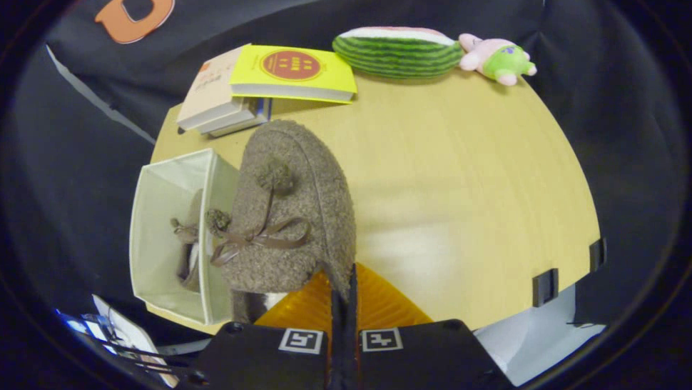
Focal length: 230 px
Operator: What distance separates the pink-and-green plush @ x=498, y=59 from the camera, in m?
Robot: 0.36
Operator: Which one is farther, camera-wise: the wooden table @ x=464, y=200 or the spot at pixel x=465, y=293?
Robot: wooden table @ x=464, y=200
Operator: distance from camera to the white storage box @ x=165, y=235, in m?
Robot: 0.34
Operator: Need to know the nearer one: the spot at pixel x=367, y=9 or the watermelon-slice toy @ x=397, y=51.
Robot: watermelon-slice toy @ x=397, y=51
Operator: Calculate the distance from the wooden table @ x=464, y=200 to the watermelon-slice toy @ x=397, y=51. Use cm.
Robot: 36
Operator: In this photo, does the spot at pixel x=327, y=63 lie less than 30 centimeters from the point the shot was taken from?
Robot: no
